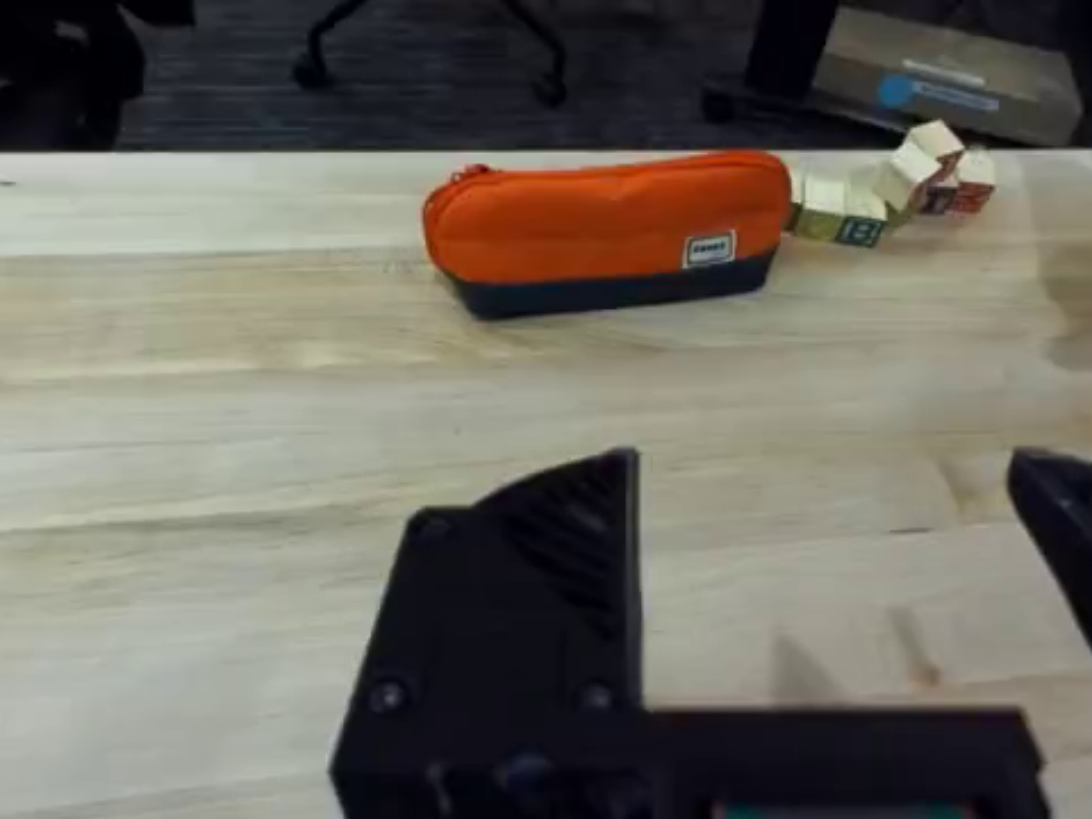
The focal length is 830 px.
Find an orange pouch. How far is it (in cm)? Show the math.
Location: (606, 224)
Opposite edges: (427, 245), (786, 226)
Size in pixels = √((786 − 427)² + (245 − 226)²) = 360 px
Real size ≈ 23.1 cm
Distance from the camera = focal length × real size ÷ size in pixels = 830 × 23.1 ÷ 360 = 53.3 cm
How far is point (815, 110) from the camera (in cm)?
189.1
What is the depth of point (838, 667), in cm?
45.6
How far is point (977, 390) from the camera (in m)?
0.560
